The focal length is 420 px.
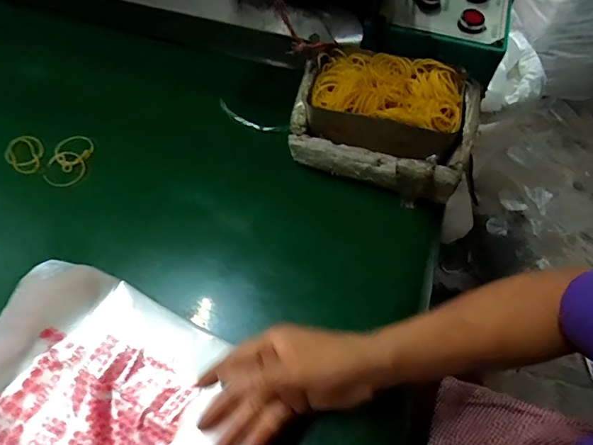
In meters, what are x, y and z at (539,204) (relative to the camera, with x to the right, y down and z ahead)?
(0.722, -0.054, 1.204)

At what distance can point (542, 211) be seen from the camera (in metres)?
1.198

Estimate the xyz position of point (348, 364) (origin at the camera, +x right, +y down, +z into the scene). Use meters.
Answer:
(0.038, 0.102, 0.302)

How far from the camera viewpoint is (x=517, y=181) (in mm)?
1278

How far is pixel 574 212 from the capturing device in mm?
1182

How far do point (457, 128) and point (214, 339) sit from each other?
1.062ft

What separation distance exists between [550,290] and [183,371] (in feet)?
1.082

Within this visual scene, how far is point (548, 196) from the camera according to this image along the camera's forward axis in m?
1.206

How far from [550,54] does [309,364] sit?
1.438 m

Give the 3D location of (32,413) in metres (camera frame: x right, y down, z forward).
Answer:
(-0.224, 0.163, 0.382)

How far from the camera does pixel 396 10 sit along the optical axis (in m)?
0.473

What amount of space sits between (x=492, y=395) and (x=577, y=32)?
118.9cm

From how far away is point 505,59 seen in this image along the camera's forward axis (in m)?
0.762

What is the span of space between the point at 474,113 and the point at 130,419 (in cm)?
46.1

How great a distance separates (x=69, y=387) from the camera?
38.9cm

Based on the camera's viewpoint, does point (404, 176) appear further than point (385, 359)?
Yes

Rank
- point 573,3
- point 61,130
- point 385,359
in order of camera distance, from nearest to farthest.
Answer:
point 385,359, point 61,130, point 573,3

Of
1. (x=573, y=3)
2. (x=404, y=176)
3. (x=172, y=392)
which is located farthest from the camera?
(x=573, y=3)

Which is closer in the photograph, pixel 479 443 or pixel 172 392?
pixel 172 392

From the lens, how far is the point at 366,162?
46.1 cm

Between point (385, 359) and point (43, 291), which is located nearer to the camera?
point (385, 359)

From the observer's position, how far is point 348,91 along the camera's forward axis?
1.481 feet

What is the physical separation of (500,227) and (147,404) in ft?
3.527
